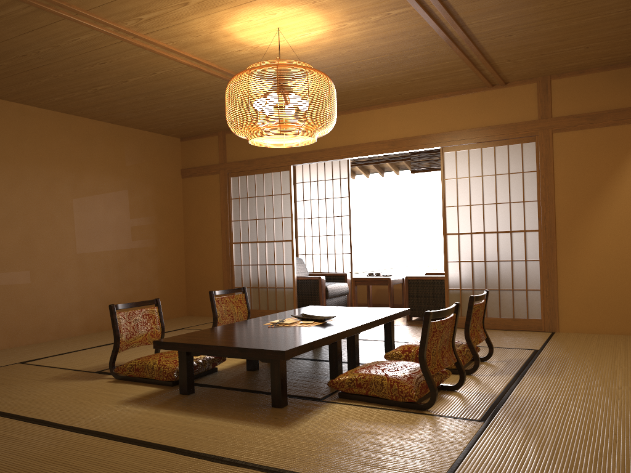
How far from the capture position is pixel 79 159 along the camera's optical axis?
6.26 metres

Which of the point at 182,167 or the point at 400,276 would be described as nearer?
the point at 400,276

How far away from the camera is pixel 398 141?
6.08 meters

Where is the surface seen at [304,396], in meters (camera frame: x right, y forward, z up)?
(-0.07, 3.35, -0.91)

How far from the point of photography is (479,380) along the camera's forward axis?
3590mm

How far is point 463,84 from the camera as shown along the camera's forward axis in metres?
5.50

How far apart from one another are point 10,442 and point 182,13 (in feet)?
9.06

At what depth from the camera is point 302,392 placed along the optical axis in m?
3.44

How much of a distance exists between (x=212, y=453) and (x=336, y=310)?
238cm

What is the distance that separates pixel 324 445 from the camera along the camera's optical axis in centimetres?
252

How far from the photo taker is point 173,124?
22.4 feet

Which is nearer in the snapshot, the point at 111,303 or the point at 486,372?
the point at 486,372

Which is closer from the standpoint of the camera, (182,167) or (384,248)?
(182,167)

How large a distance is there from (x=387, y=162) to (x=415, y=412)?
5.52 metres

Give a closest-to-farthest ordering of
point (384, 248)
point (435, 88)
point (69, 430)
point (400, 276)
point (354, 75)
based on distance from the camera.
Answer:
1. point (69, 430)
2. point (354, 75)
3. point (435, 88)
4. point (400, 276)
5. point (384, 248)

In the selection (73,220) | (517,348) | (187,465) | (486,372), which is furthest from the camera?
(73,220)

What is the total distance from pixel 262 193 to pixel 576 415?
8631mm

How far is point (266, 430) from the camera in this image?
9.02 ft

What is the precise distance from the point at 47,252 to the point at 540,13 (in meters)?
5.19

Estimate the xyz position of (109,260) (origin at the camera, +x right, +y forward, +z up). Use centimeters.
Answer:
(-247, 658, -16)

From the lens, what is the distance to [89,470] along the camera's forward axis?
7.60 feet

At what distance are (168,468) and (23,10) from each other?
9.90 ft

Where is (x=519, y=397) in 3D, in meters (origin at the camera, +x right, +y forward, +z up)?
(1.19, 3.17, -0.87)
